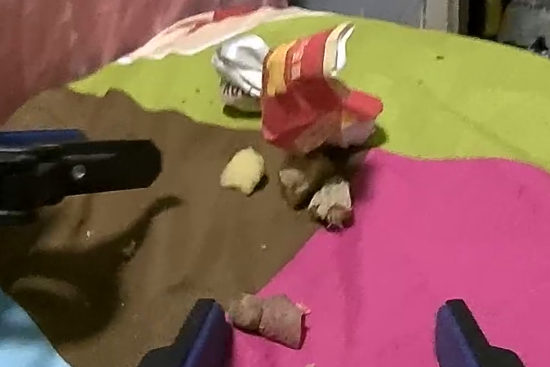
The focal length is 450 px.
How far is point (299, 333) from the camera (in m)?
0.123
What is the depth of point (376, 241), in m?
0.155
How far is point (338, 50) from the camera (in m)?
0.140
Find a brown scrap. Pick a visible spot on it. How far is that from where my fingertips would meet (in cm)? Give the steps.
Where the fingertips would meet: pixel (327, 314), depth ≈ 12.9 cm
Brown scrap: pixel (268, 318), depth ≈ 12.5 cm
Ahead = object depth - fingertip depth = 12.5 - 12.9 = -0.4 cm
Right of the fingertips ≈ -1.7 cm
Down from the fingertips ≈ 0.0 cm
Straight-line distance = √(ahead² + right² + down²) = √((-0.4)² + (-1.7)² + 0.0²) = 1.7 cm
